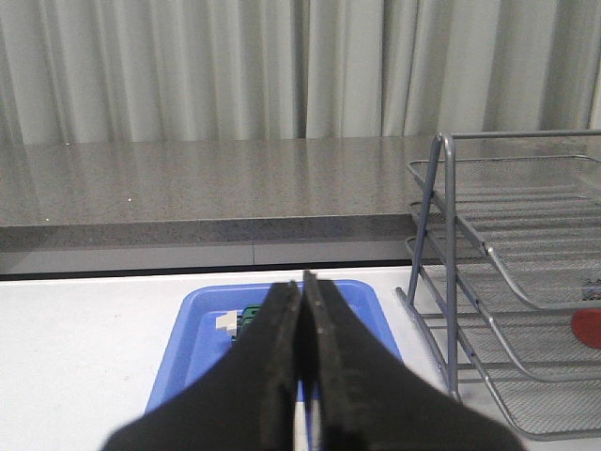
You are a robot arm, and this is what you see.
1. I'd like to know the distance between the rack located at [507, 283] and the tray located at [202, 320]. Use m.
0.398 m
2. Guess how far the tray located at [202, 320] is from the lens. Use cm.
62.0 cm
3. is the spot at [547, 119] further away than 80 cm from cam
yes
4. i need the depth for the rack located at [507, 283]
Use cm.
37.6 cm
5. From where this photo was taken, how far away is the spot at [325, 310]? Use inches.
3.9 in
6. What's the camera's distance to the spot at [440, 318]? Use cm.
60.9 cm
